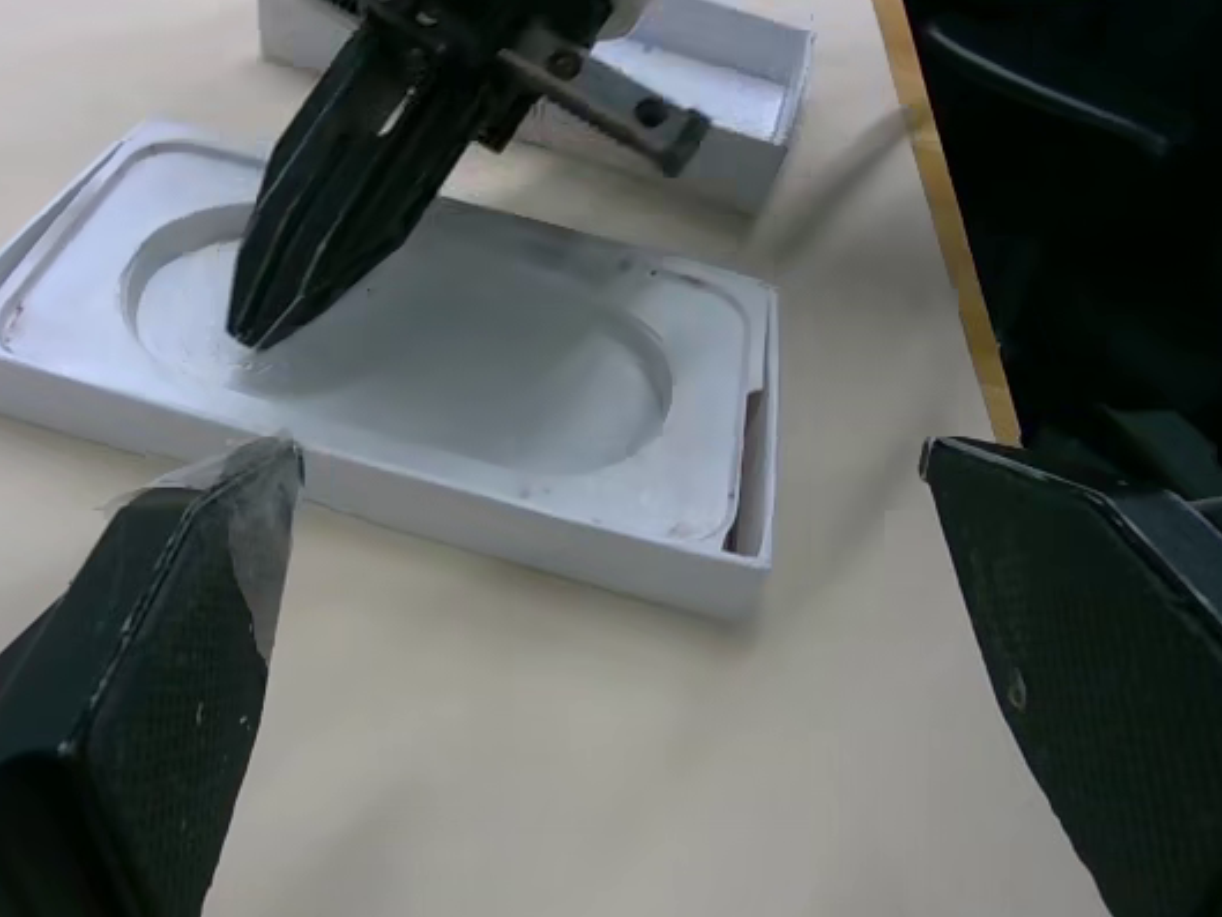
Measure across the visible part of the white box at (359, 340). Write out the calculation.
True size: about 16.6 cm
Edges: (10, 241), (776, 460)
Apparent size = sqrt((776 - 10)^2 + (460 - 241)^2) = 797 px
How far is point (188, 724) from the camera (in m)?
0.069
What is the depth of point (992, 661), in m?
0.086
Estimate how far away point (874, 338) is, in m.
0.242
